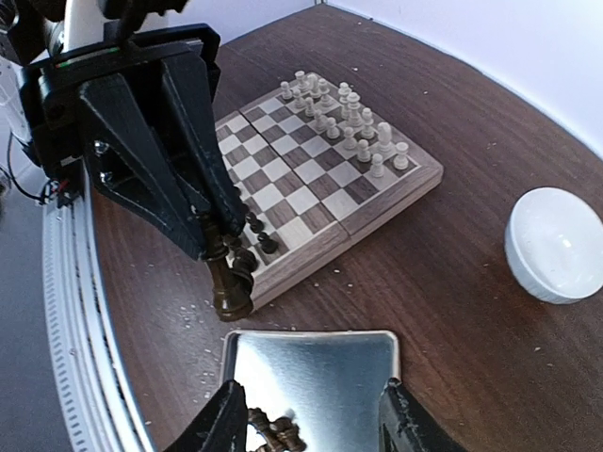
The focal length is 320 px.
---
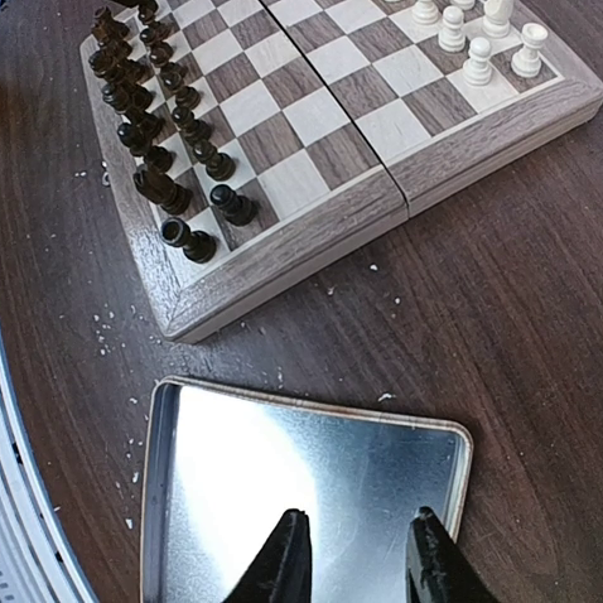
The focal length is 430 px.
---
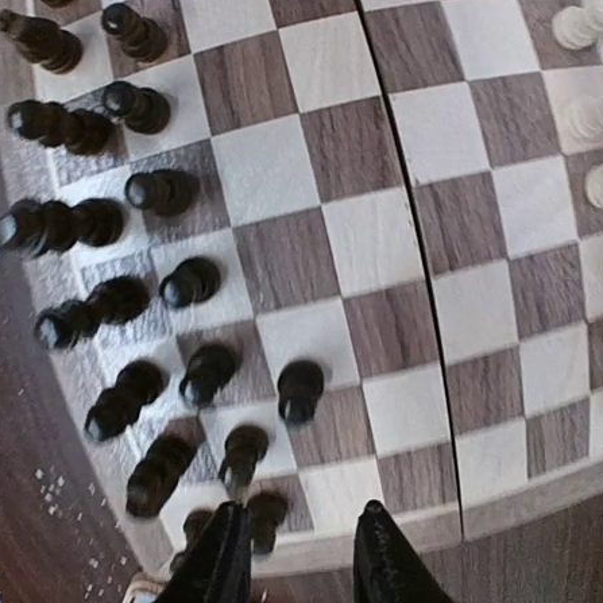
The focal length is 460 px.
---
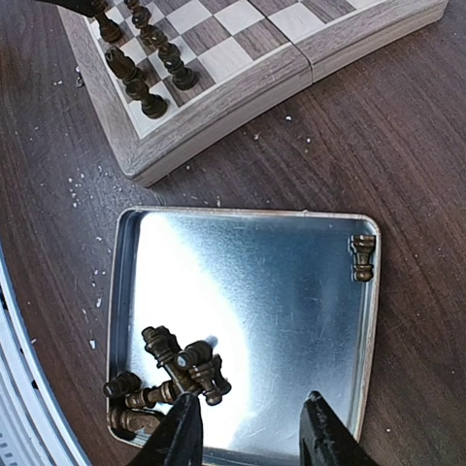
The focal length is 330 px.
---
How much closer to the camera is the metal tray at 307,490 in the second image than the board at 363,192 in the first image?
0.145 m
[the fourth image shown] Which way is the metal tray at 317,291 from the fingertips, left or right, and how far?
0.042 m to the right
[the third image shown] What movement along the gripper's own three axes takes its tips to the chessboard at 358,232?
0.019 m to the right; 0.041 m up; 0.076 m forward
